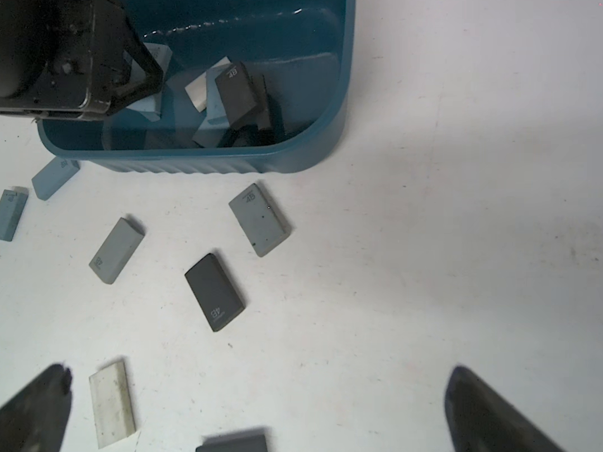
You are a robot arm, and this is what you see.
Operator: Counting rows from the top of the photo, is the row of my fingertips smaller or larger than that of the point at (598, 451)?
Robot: The row number is smaller for the fingertips.
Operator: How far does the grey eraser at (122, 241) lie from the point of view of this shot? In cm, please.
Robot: It's 30.4 cm away.
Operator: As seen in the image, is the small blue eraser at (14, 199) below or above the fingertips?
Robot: The small blue eraser at (14, 199) appears above the fingertips in the image.
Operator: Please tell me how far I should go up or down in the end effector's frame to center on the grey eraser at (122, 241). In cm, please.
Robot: The up/down move of the end effector in its own frame that lines it up with the grey eraser at (122, 241) is 9.4 cm down.
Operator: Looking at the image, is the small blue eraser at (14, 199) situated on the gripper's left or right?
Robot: Pretty sure it's left.
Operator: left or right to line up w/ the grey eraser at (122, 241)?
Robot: The answer is left.
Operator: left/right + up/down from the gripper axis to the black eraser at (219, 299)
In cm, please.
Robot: To center the black eraser at (219, 299) on the tool axis, the gripper moves 2.3 cm to the left and 10.1 cm down.
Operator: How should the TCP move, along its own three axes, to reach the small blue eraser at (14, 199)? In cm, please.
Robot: Shift 23.1 cm to the left, 9.5 cm down and 24.9 cm forward.
